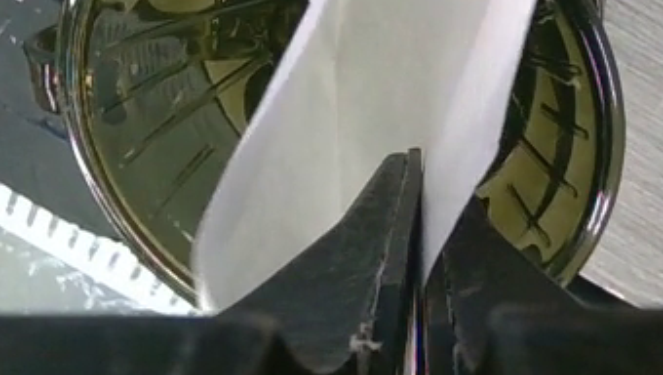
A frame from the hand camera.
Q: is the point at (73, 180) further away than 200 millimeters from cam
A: yes
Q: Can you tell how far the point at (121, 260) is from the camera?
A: 422 millimeters
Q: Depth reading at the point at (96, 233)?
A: 417 millimeters
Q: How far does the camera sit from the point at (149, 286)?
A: 425 millimeters
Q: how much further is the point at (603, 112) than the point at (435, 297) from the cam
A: 64 millimeters
